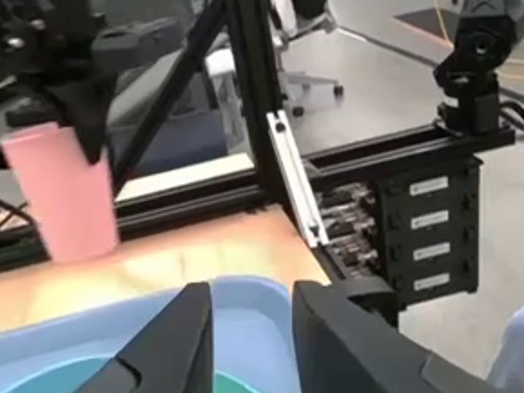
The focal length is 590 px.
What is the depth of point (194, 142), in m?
2.07
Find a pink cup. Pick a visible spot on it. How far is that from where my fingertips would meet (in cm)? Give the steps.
Where the fingertips would meet: pixel (246, 300), depth ~ 11.0 cm
Pink cup: pixel (64, 183), depth ~ 44.3 cm
Ahead = object depth - fingertip depth = 44.3 - 11.0 = 33.3 cm
Right of the fingertips ~ -10.6 cm
Down from the fingertips ~ -2.9 cm
Distance = sqrt(ahead**2 + right**2 + down**2) = sqrt(33.3**2 + (-10.6)**2 + (-2.9)**2) = 35.1 cm
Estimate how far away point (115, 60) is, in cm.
36.0
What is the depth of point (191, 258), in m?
0.60
